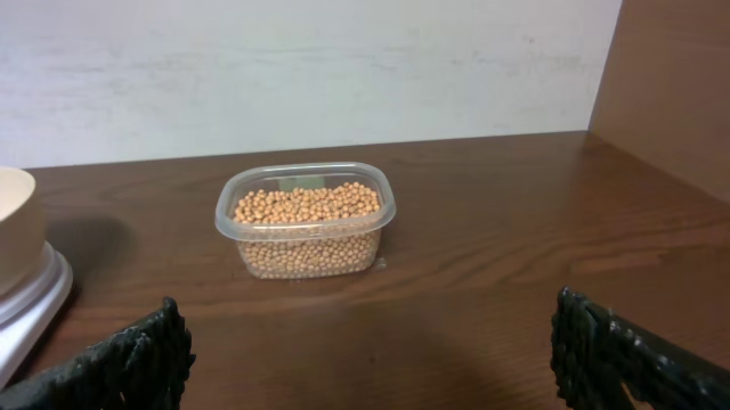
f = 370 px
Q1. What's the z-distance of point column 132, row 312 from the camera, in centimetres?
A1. Estimated at 31.7 cm.

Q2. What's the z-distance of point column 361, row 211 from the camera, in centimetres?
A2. Estimated at 34.9 cm.

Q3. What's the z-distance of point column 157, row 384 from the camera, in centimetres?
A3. Estimated at 8.1 cm.

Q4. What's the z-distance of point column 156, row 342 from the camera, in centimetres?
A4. Estimated at 8.1 cm.

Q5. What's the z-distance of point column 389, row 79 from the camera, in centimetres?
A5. Estimated at 57.6 cm.

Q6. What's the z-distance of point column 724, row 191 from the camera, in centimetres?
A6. Estimated at 47.7 cm.

